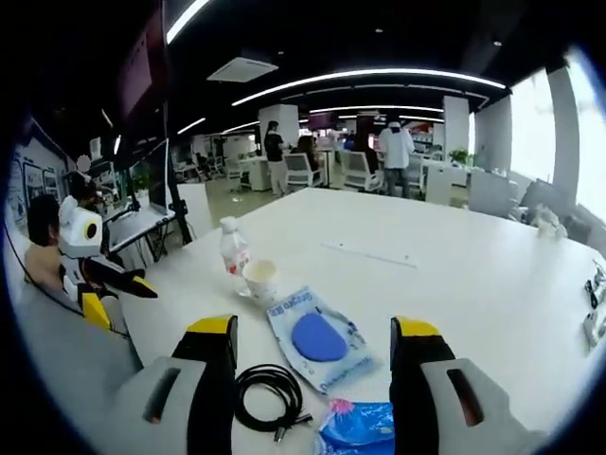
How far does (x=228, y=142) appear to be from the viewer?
4.976m

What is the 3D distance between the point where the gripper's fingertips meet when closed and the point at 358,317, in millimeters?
257

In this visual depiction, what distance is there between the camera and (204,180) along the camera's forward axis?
492.5 centimetres

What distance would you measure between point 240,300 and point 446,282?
1.583 ft

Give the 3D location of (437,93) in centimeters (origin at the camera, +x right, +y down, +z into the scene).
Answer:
(330.5, -363.7, 354.8)

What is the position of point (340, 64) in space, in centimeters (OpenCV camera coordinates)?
(55.8, -332.7, 295.0)

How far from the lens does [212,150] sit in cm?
501.8

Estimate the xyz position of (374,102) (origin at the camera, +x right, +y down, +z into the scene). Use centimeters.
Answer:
(177.9, -368.8, 469.7)

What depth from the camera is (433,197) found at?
8.453ft

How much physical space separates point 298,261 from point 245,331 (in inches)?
9.86

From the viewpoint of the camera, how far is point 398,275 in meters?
0.446

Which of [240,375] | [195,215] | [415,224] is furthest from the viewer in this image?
[195,215]

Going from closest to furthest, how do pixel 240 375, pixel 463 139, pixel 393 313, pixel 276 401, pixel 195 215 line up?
1. pixel 276 401
2. pixel 240 375
3. pixel 393 313
4. pixel 195 215
5. pixel 463 139

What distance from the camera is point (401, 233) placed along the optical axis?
639 millimetres

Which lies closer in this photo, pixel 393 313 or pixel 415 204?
pixel 393 313

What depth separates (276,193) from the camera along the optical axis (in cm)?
382.2

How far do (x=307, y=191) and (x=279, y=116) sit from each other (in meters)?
5.247

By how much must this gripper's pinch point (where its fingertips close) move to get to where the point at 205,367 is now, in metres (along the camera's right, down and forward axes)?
(-0.052, -0.004, -0.073)

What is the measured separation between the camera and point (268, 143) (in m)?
3.457

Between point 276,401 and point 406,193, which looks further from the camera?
point 406,193

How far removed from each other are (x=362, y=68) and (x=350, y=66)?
0.779ft

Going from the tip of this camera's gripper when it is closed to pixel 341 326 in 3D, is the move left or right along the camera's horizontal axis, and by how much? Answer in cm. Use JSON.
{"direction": "right", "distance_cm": 4.0}

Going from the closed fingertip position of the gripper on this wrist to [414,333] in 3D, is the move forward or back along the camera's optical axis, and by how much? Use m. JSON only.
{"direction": "back", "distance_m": 0.045}

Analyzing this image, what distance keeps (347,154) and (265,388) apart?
2783 mm

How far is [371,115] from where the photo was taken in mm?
2879

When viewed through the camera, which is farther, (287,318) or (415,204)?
(415,204)

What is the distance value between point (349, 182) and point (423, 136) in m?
3.548
